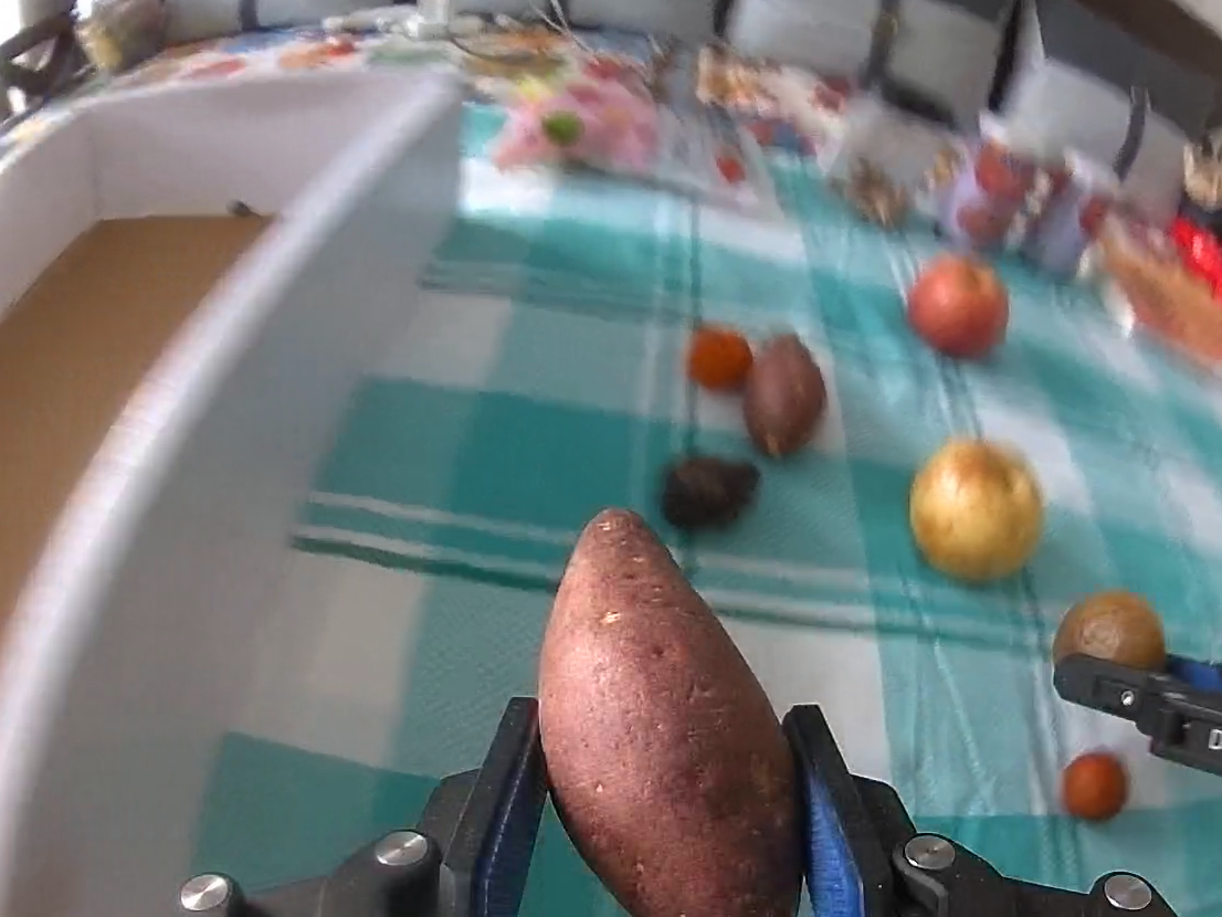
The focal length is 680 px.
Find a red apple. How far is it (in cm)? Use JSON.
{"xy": [955, 301], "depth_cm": 37.3}
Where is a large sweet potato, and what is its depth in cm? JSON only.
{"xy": [660, 729], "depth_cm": 9.2}
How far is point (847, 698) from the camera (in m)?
0.253
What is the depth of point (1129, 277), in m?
0.542
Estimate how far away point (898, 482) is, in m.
0.327
